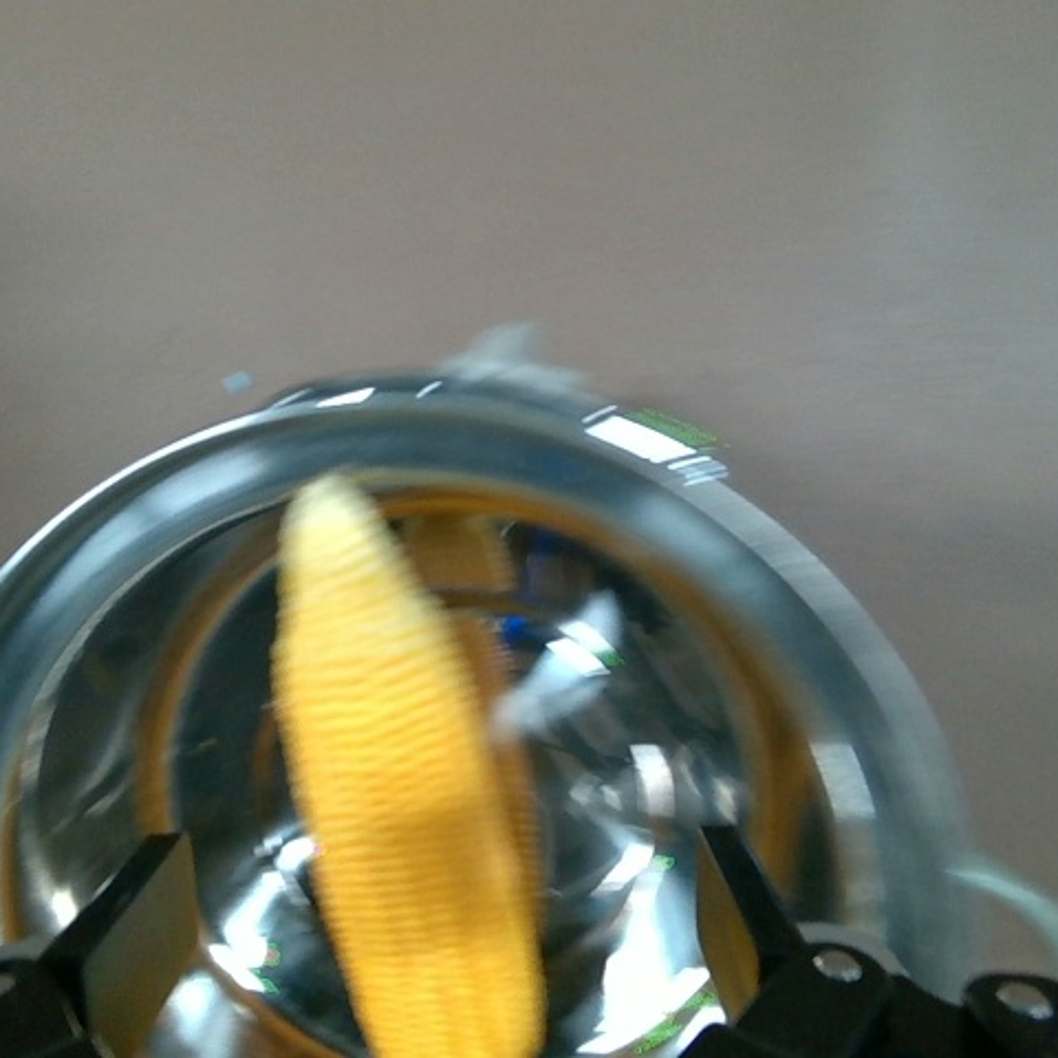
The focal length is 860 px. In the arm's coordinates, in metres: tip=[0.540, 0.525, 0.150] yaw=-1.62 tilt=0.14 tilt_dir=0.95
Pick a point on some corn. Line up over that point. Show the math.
Corn: pixel (402, 794)
Where the gripper would land: (469, 797)
Gap right in the image ~ -0.014 m
Gap up in the image ~ 0.002 m
Image right, in the arm's axes = (cos(yaw), sin(yaw)) = (cos(-1.62), sin(-1.62)) = (-0.049, -0.999)
Image up, in the arm's axes = (-sin(yaw), cos(yaw)) = (0.999, -0.049)
Move = gap right * image right + gap up * image up = -0.014 * (-0.049, -0.999) + 0.002 * (0.999, -0.049) = (0.003, 0.014) m
New position = tip + move = (0.540, 0.525) + (0.003, 0.014) = (0.543, 0.539) m
Length of the move = sqrt(0.003**2 + 0.014**2) = 0.014 m
Lined up to begin with (within 0.02 m)? 0.014 < 0.02, so yes
